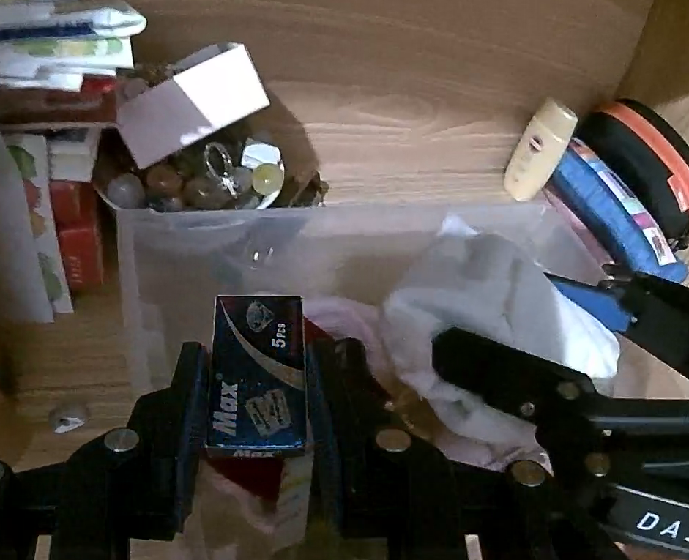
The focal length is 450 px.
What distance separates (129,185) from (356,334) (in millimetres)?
129

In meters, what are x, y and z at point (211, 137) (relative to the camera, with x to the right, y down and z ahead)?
(-0.066, -0.072, 0.214)

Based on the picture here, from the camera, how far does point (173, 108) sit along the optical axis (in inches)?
7.20

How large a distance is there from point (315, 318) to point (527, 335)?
10.4cm

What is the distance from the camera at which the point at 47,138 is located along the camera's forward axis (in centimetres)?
13.6

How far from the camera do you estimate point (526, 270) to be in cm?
15.3

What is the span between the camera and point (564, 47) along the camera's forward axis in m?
0.342

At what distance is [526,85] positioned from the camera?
36.1 cm

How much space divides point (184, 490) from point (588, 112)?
51.3 centimetres

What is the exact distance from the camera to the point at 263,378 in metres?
0.117

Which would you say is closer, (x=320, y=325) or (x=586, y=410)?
(x=586, y=410)

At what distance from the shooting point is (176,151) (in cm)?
19.5

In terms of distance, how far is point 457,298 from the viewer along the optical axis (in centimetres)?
13.8

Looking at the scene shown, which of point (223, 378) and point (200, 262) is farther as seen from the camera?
point (200, 262)

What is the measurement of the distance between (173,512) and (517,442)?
0.109 metres

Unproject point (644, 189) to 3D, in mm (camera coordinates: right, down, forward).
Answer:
(287, -75, 349)

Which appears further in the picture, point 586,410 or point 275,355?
point 275,355

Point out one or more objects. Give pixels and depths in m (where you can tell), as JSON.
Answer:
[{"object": "clear plastic bin", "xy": [142, 296]}, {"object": "pouch", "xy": [493, 326], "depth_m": 0.134}]
